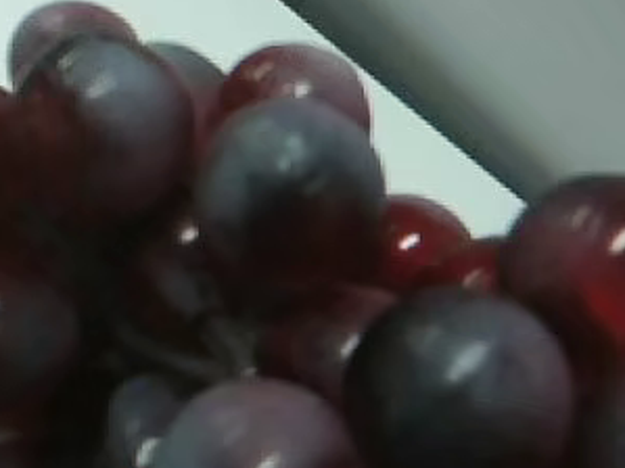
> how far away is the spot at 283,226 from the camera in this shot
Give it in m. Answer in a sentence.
It's roughly 0.100 m from the lens.
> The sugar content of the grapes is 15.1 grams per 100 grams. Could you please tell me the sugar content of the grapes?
The sugar content of the grapes is 15.1 grams per 100 grams.
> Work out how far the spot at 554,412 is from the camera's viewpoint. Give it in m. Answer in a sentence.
The depth is 0.091 m.
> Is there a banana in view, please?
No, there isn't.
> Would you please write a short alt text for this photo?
A blurry close-up of shiny dark purple and red grapes in front of a pale background.
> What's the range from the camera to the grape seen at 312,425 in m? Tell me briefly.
Approximately 0.087 m.
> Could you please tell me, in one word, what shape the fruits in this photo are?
Round
